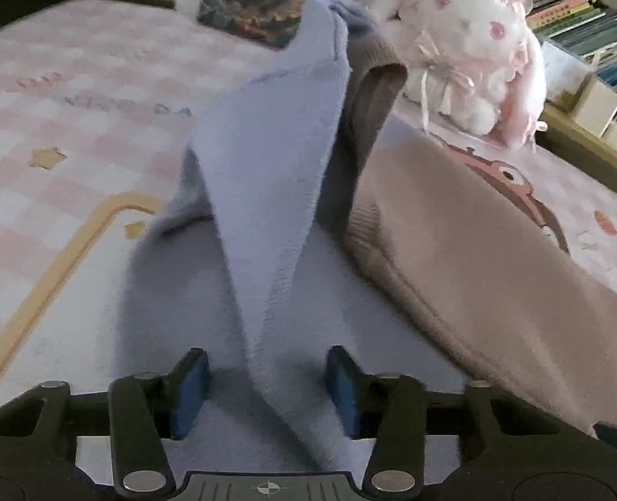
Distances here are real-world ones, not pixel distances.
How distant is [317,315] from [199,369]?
72mm

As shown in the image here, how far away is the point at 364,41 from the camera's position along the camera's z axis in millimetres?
236

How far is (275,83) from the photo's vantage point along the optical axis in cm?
18.5

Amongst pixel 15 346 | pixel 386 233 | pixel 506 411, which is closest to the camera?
pixel 506 411

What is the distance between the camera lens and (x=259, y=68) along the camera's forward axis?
399mm

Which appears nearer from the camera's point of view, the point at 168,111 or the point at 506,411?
the point at 506,411

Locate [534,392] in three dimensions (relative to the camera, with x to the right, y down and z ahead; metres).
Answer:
(0.124, 0.076, 0.197)

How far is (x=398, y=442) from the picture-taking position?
0.235ft

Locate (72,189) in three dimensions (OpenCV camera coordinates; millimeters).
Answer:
(-145, -38, 232)

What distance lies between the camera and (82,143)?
0.261 m

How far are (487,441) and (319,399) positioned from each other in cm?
9.0

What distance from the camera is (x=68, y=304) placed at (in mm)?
182

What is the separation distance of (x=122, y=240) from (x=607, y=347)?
0.322 metres

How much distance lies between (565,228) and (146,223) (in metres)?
0.363

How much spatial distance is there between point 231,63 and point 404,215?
260mm

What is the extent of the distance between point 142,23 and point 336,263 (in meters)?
0.414

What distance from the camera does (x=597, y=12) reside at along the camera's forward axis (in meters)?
0.408

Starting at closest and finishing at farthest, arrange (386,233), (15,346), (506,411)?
(506,411) → (15,346) → (386,233)

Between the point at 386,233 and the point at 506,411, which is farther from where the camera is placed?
the point at 386,233

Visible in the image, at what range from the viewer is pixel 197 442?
0.140 meters

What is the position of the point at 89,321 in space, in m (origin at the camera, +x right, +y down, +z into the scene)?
(-0.103, 0.034, 0.180)

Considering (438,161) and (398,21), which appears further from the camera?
(398,21)

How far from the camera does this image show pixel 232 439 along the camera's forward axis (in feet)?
0.470
